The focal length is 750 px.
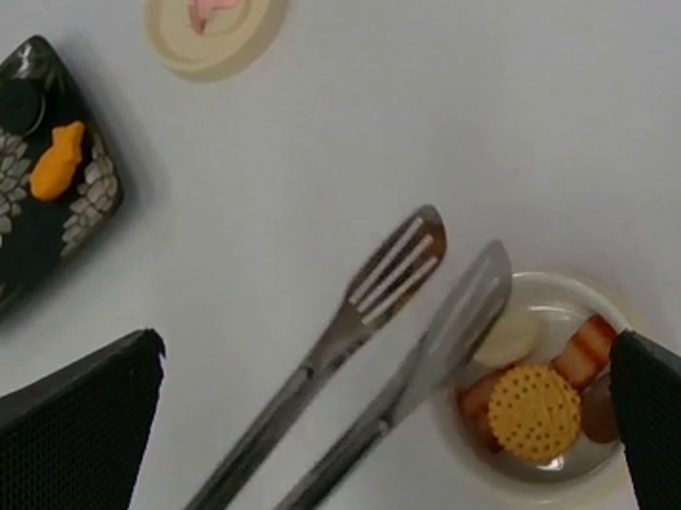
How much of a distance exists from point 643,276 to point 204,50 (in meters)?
0.337

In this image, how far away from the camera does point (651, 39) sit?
41.0 centimetres

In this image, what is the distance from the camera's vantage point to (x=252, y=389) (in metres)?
0.478

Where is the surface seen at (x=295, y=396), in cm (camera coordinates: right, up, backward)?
(-1.8, -5.8, -31.0)

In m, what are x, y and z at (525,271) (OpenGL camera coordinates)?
(0.105, -0.009, -0.415)

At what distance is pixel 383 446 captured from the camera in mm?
432

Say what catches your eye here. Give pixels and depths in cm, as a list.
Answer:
- lid [212,2]: 53.7 cm

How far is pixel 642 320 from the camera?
0.382 meters

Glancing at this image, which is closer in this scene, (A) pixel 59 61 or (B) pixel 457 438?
(B) pixel 457 438

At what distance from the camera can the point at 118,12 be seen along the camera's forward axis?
1.981ft

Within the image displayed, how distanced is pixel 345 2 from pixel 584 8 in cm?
16.4

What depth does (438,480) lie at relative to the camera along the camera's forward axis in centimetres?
41.3

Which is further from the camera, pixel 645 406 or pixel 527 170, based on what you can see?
pixel 527 170

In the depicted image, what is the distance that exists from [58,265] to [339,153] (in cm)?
22.0

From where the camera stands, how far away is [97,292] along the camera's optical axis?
1.805 feet

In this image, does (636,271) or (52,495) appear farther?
(636,271)

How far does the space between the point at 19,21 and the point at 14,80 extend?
0.287ft

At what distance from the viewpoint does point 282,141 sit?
1.664 ft
